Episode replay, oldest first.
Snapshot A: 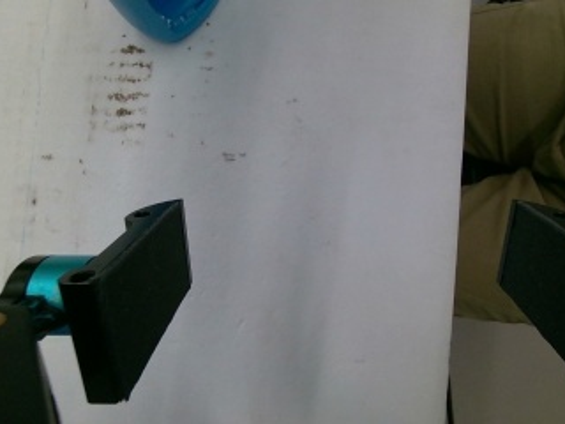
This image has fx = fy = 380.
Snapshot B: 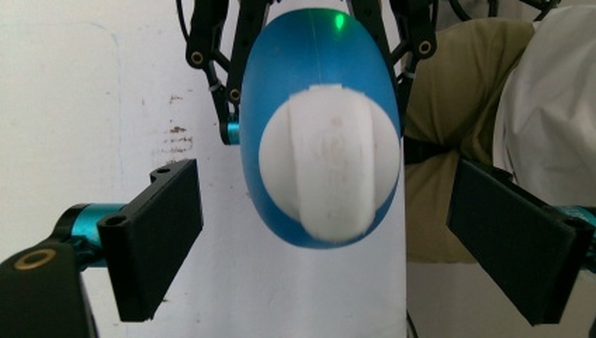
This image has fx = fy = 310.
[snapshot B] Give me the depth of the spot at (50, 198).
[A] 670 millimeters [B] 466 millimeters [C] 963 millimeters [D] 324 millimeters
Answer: [D]
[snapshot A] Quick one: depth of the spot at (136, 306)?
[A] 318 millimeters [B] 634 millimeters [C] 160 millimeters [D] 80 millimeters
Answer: [D]
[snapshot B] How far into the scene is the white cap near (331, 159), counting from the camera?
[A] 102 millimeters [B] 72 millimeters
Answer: [B]
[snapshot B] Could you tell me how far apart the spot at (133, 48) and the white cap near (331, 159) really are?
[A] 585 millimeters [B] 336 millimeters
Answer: [B]
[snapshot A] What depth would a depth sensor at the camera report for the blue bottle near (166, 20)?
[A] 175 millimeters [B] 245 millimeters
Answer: [B]
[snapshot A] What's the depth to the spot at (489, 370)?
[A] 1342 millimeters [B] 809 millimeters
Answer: [B]
